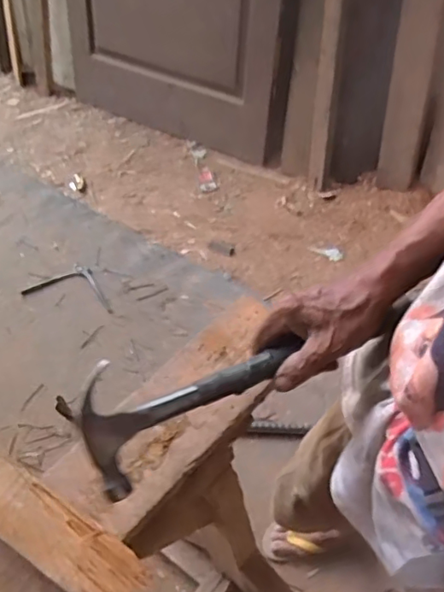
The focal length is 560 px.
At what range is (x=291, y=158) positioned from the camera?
1.836 m

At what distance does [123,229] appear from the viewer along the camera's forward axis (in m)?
1.846

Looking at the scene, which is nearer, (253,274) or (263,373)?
(263,373)

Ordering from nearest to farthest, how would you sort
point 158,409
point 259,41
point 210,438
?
point 158,409
point 210,438
point 259,41

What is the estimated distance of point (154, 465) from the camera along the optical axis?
560 millimetres

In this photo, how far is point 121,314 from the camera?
1.632 m

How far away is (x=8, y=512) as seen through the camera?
499 mm

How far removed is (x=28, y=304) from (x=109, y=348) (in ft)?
1.049

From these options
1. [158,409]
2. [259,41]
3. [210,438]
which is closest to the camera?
[158,409]

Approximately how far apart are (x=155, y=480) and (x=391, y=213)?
1.360 meters

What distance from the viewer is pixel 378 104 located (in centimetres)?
178.5

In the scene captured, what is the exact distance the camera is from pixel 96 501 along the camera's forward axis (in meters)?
0.542

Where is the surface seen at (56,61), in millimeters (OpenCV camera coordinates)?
(-648, -904, 2323)

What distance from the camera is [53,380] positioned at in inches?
58.44

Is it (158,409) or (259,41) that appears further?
(259,41)

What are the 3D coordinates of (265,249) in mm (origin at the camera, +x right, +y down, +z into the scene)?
(134, -131, 1748)

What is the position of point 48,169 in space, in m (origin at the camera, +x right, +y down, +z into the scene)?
(-0.614, -0.433, 2.056)

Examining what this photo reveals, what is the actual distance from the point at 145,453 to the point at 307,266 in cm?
123.7

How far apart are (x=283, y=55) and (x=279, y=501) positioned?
1260 millimetres

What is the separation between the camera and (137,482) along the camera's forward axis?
1.807 ft

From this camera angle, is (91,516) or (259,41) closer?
(91,516)

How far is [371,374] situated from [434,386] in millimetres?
222
